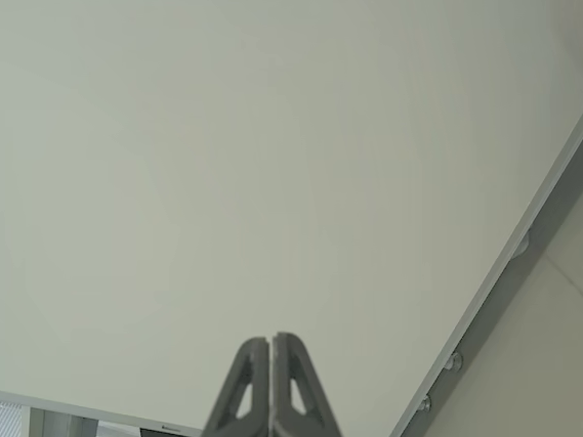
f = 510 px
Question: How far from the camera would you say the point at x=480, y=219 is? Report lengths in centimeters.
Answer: ~76.8 cm

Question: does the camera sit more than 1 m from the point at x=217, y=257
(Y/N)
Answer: N

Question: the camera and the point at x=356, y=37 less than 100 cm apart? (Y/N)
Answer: Y

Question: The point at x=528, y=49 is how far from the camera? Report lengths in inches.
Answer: ~26.9 in

